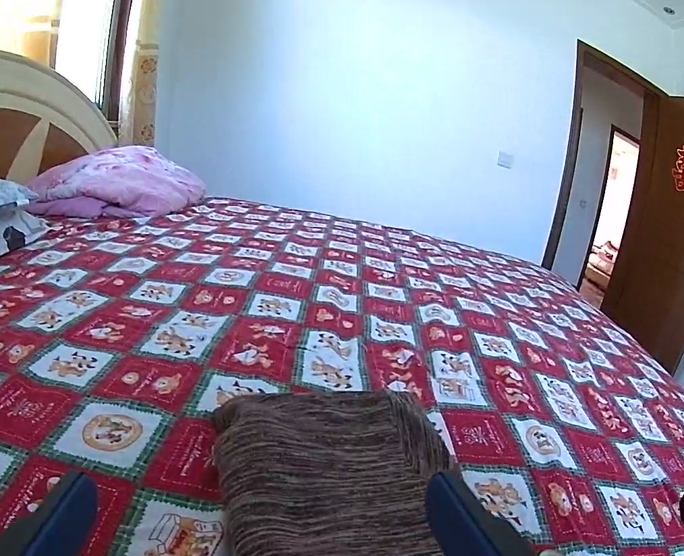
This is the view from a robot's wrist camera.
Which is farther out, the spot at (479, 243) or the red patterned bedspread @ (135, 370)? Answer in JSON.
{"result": "spot at (479, 243)"}
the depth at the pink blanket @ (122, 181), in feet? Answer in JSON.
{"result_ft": 3.5}
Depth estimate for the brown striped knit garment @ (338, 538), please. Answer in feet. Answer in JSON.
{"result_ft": 0.7}
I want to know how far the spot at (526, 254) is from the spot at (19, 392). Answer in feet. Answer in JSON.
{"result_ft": 9.0}
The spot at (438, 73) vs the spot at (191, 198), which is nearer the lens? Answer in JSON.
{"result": "spot at (191, 198)"}
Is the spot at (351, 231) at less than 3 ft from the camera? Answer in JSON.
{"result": false}
